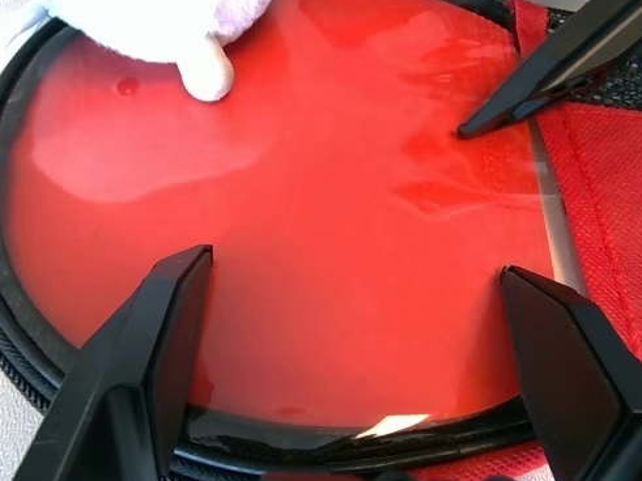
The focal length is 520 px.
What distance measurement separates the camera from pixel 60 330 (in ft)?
0.38

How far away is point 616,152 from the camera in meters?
0.15

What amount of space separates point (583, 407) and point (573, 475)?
0.041ft

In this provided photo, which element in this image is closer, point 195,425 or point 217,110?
point 195,425

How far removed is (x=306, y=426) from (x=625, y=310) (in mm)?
85

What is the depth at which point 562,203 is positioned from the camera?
0.14 meters

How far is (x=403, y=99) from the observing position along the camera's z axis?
0.16 metres

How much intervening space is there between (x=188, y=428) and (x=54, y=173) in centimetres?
7.8

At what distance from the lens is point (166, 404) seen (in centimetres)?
8.6

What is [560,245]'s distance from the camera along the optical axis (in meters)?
0.14

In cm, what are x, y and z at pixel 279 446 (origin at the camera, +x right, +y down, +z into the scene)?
(-0.9, 4.3, 10.6)

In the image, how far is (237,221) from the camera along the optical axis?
132 millimetres

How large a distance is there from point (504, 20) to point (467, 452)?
5.91 inches

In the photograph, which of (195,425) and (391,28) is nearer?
(195,425)

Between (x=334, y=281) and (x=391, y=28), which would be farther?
(x=391, y=28)

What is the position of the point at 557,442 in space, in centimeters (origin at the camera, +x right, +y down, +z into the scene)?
(4.3, 3.7, 9.4)

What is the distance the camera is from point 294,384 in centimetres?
11.4

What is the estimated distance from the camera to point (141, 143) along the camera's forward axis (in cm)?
14.4

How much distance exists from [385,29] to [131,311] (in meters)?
0.13

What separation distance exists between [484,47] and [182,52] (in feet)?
0.33

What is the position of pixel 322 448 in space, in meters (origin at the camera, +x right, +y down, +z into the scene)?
(0.000, 0.043, 0.106)
